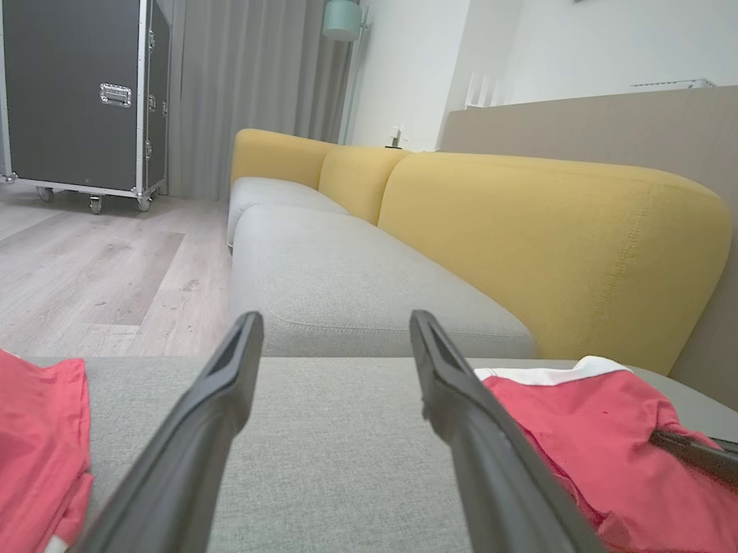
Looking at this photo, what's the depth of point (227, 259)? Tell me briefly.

1818 millimetres from the camera.

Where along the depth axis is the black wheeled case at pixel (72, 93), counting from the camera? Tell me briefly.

Roughly 1884 millimetres.

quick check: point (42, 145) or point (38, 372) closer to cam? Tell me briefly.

Point (38, 372), by the look of it.

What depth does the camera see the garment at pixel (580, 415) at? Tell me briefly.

310 millimetres, roughly.

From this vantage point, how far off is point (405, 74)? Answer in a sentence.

I'd estimate 2307 millimetres.

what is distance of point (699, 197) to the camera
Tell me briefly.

About 724 millimetres from the camera.

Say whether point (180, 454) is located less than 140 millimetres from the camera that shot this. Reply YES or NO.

YES.

